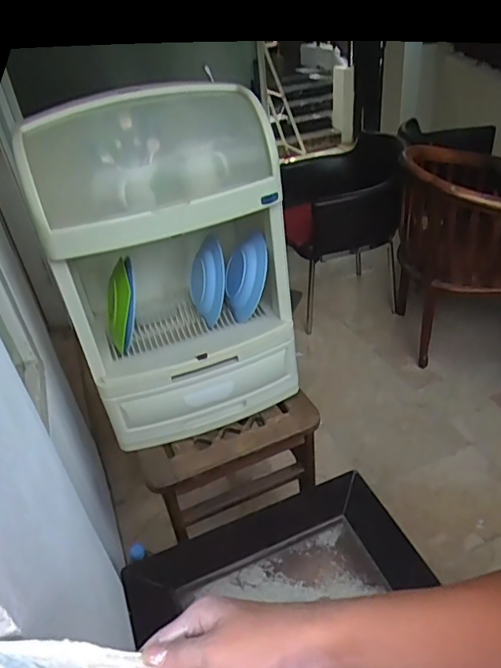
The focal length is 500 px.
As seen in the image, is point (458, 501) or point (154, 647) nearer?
point (154, 647)

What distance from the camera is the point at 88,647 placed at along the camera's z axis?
36.5 cm

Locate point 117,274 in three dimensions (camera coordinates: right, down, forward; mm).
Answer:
(-293, -131, 1101)

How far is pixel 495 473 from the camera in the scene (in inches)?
62.85

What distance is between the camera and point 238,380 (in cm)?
118.3

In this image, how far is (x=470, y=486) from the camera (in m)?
1.563

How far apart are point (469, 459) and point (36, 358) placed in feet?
4.451

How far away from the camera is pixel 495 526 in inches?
57.37

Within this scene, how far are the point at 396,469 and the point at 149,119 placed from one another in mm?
1312

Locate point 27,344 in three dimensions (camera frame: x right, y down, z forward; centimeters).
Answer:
(-47.9, 2.3, 107.4)

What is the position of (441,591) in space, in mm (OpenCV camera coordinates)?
(135, 182, 354)

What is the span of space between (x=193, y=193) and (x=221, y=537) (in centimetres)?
76.5

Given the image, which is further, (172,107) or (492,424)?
(492,424)

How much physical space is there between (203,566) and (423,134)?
1.955 meters

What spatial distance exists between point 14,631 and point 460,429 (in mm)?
1614

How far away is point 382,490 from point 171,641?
1.362 metres

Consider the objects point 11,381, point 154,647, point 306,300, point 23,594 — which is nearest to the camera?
point 154,647

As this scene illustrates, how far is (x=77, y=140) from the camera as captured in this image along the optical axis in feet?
3.007

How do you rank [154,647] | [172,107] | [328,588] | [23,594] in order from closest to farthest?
[154,647] < [23,594] < [172,107] < [328,588]

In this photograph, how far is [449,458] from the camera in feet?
5.455

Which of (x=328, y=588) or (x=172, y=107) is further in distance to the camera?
(x=328, y=588)

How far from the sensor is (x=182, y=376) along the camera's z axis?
1.128 m

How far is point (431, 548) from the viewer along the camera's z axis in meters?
1.414
